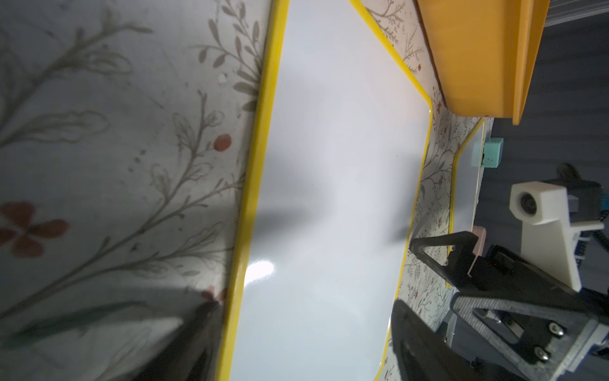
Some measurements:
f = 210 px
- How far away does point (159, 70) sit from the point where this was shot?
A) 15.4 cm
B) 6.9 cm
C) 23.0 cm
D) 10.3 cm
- B
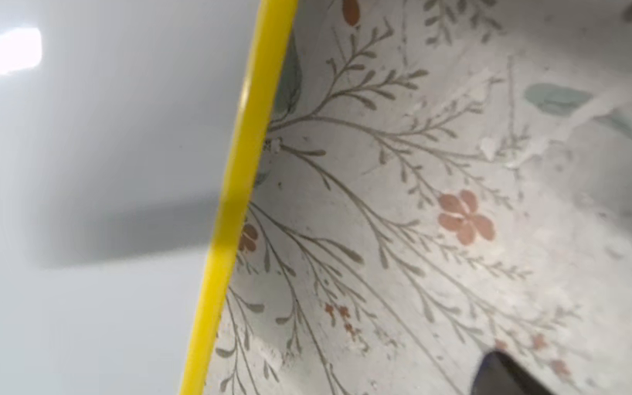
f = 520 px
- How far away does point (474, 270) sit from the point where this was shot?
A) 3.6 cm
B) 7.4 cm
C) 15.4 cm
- C
